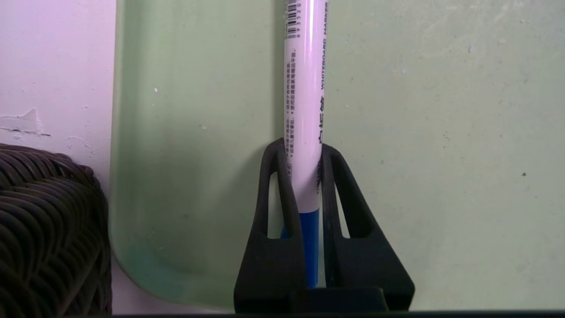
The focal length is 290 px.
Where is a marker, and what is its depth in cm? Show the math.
Pixel: (305, 111)
Opposite edges: (284, 142), (321, 143)
Size in the image = √((321 − 284)² + (143 − 142)²) = 37 px
Actual size ≈ 1.4 cm
Depth = focal length × actual size / size in the image = 290 × 1.4 / 37 = 11.0 cm
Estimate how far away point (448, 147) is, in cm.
12.2
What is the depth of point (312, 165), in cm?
10.7
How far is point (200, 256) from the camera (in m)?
0.139
